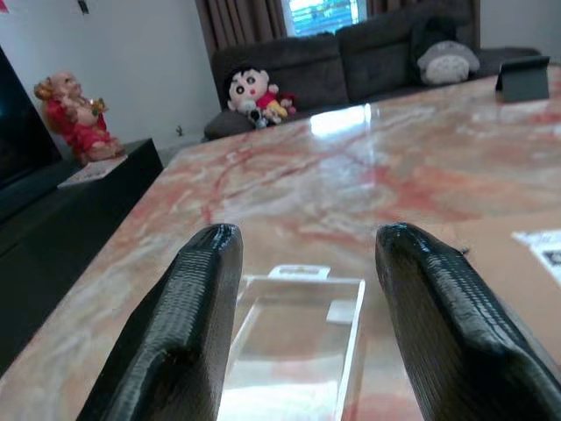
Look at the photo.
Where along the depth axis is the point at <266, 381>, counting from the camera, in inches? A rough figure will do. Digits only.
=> 9
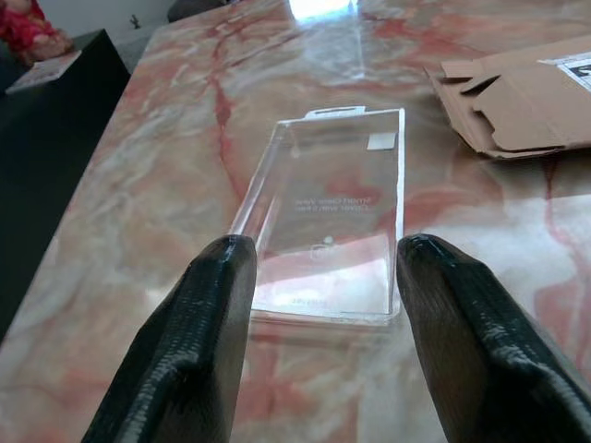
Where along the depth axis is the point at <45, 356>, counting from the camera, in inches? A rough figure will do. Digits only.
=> 9
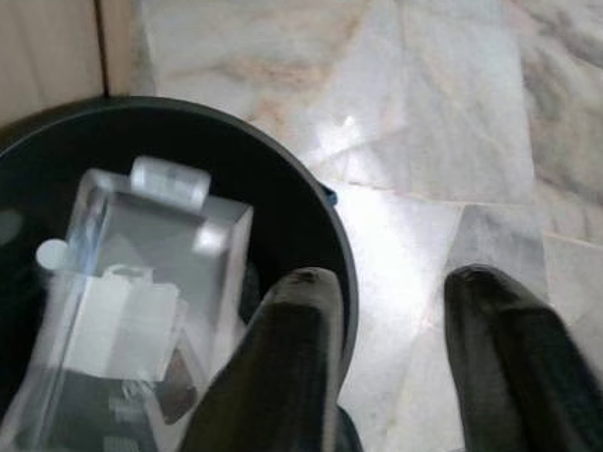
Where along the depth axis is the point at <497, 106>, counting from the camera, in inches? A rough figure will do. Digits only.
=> 35
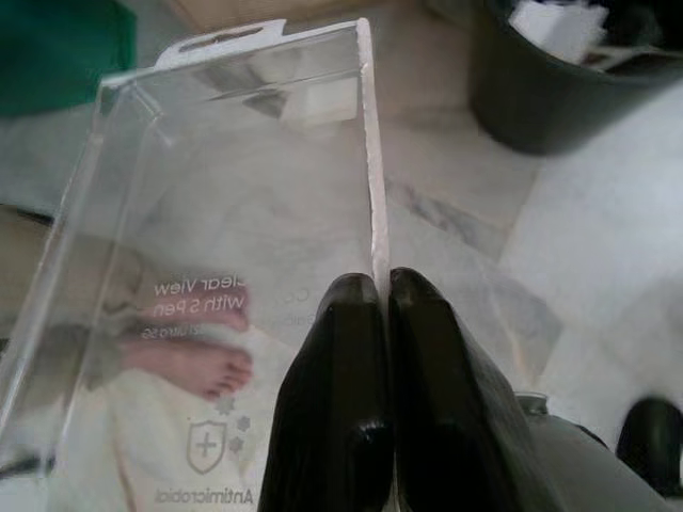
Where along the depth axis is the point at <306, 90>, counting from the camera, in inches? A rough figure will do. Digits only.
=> 6
